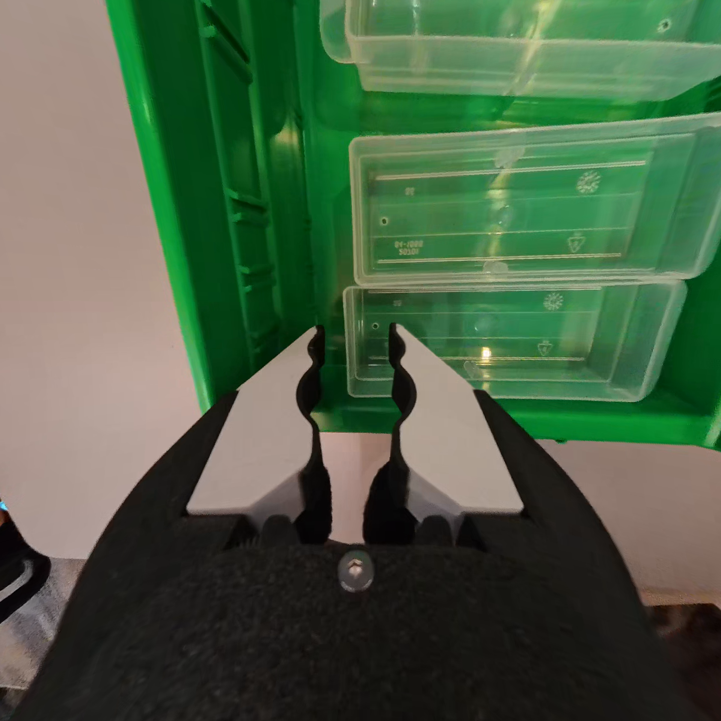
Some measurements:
Guess how far the surface at (106, 160) is from the lens. Report lengths in cm.
About 16.7 cm

Distance to the surface at (317, 512) exceeds distance to the surface at (644, 252) by how much? Report lengths in cm.
About 9.1 cm

Tell me the distance from the viewpoint to the surface at (27, 13). Report lengths in cm.
About 14.7 cm

Depth reading at the surface at (239, 368)? Report lengths in cm.
About 10.8 cm

Which of these two is further from the camera: the surface at (314, 362), the surface at (244, 611)?
The surface at (314, 362)

I need the actual distance from the surface at (244, 611) to the surface at (239, 368), not the on-screen one. Report lengths in cm.
About 7.6 cm

